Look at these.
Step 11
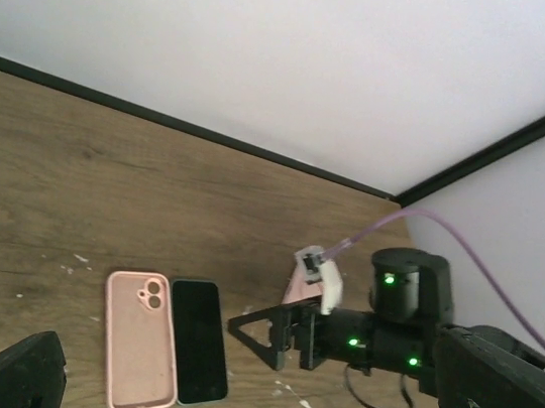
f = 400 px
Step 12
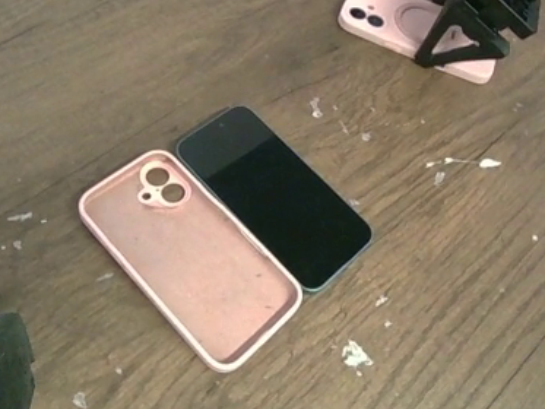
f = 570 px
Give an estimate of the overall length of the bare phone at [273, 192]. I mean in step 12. 148mm
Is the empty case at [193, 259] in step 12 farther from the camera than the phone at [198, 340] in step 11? no
